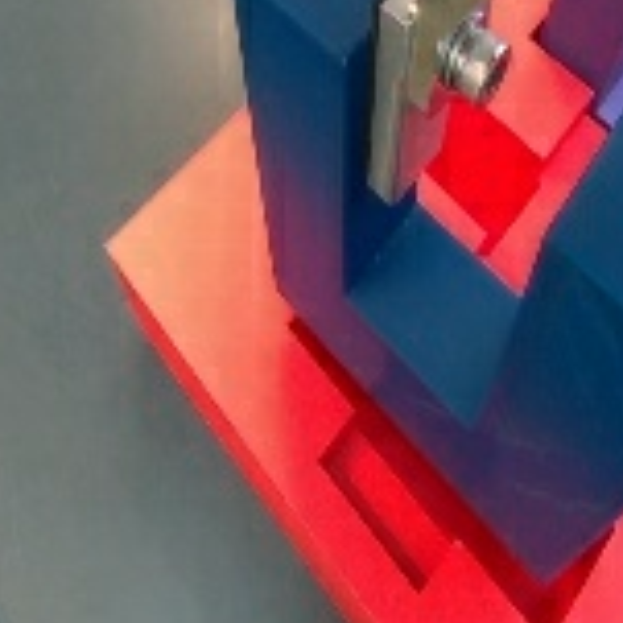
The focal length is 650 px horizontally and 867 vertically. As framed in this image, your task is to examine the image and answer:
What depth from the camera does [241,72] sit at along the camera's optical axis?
0.32 meters

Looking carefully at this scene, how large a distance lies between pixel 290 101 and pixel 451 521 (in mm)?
120

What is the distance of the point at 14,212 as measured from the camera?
0.972 feet

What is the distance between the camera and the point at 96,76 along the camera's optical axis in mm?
322

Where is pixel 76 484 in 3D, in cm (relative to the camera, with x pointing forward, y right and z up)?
(25.4, -9.1, -5.0)

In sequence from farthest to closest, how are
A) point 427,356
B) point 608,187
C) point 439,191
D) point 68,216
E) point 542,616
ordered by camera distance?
1. point 68,216
2. point 439,191
3. point 542,616
4. point 427,356
5. point 608,187

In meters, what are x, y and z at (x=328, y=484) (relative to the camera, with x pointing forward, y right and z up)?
(0.197, 0.005, -0.039)

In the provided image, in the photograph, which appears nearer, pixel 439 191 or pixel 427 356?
pixel 427 356

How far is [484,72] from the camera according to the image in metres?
0.11

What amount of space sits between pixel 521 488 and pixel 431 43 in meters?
0.09

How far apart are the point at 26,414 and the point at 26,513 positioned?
3.0 centimetres

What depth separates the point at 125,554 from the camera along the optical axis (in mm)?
245

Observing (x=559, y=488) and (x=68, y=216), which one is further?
(x=68, y=216)

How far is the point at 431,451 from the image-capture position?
0.609 feet

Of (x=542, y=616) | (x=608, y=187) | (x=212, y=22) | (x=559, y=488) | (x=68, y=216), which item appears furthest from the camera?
(x=212, y=22)

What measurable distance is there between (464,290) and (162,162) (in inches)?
6.98

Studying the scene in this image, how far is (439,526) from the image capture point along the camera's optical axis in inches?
8.04

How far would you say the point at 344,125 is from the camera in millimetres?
126

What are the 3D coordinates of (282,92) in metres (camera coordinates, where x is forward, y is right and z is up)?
(0.136, -0.006, 0.035)

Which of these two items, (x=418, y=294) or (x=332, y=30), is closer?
(x=332, y=30)

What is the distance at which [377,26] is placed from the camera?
117 millimetres

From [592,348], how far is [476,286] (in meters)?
0.07

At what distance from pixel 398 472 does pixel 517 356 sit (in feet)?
0.30
